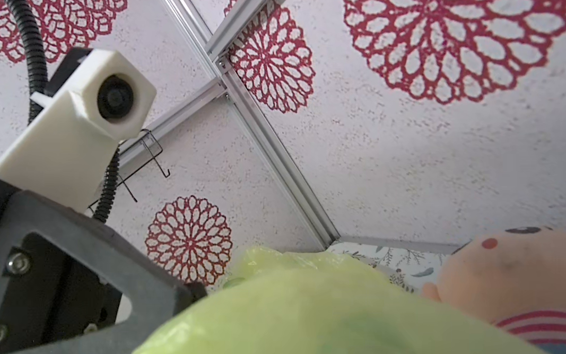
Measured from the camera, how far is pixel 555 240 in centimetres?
34.5

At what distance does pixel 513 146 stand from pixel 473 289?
171 millimetres

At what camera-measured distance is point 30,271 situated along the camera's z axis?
4.04 inches

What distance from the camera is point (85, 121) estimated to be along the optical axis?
140 mm

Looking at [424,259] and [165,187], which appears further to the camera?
[165,187]

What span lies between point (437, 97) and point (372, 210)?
0.24 m

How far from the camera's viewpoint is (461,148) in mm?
482

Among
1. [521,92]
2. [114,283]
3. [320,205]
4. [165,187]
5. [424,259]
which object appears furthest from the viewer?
[320,205]

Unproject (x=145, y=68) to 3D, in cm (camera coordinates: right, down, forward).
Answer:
(-26.1, -19.3, 63.6)

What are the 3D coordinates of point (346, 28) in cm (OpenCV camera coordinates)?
(7.3, -17.4, 48.0)

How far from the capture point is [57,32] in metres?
0.56

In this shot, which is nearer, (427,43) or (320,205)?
(427,43)

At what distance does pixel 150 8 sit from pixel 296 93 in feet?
1.07

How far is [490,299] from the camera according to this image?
1.097ft

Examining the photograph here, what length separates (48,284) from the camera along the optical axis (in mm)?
108

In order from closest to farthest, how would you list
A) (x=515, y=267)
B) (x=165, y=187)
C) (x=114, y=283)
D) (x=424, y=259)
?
(x=114, y=283)
(x=515, y=267)
(x=424, y=259)
(x=165, y=187)

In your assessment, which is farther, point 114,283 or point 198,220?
point 198,220

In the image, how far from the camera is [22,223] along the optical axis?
0.10 meters

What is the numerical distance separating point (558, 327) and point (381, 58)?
0.30 m

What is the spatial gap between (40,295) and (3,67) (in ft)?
1.99

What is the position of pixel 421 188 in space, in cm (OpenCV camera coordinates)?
(18.0, 1.4, 55.5)

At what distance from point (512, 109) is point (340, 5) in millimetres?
207

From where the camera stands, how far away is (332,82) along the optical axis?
548 mm
